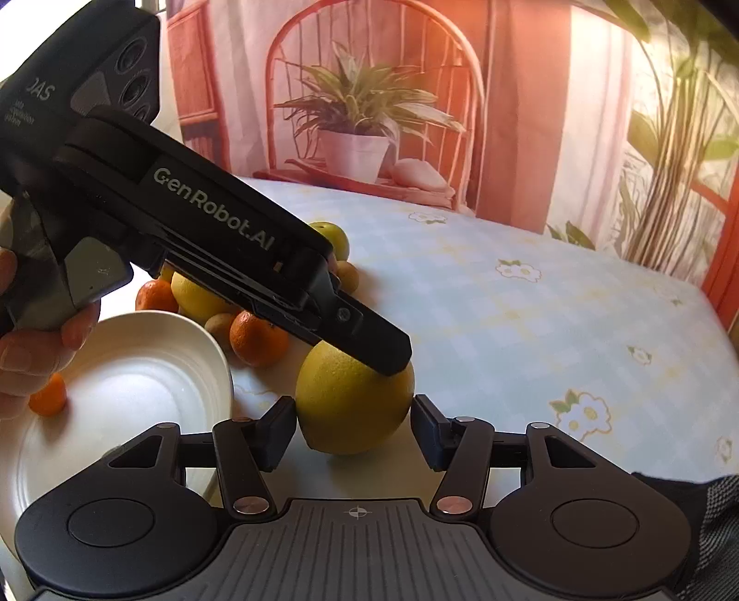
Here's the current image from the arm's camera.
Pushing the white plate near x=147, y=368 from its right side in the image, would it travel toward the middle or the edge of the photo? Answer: the edge
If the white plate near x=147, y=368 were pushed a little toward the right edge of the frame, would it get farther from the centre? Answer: no
